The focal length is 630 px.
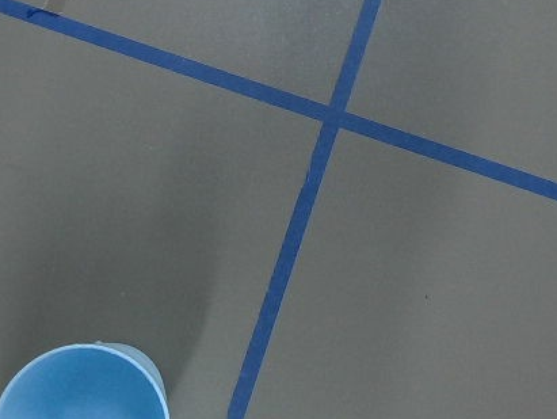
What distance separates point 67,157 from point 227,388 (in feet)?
0.531

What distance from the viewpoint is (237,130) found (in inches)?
14.59

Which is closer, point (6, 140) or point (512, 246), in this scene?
point (6, 140)

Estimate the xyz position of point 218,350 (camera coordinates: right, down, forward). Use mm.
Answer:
(-34, 80, 359)

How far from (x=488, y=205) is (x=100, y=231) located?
0.755 feet

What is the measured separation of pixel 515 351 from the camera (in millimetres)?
377

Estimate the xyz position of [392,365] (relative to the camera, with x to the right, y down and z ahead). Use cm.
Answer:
(6.5, 9.0, 36.9)

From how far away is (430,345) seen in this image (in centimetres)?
37.2

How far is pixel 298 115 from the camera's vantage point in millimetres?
375

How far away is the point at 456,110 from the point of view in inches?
15.18

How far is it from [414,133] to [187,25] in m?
0.152

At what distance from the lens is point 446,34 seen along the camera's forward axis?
389 mm

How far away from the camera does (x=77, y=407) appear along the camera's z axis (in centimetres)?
34.3

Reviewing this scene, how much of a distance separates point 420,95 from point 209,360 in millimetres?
201

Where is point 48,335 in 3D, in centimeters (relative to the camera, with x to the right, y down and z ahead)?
(-13.1, 7.2, 35.0)

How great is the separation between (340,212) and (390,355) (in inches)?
3.44

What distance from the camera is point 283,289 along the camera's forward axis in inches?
14.40

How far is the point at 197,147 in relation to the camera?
36.7 centimetres

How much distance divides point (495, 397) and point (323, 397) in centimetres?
10.0
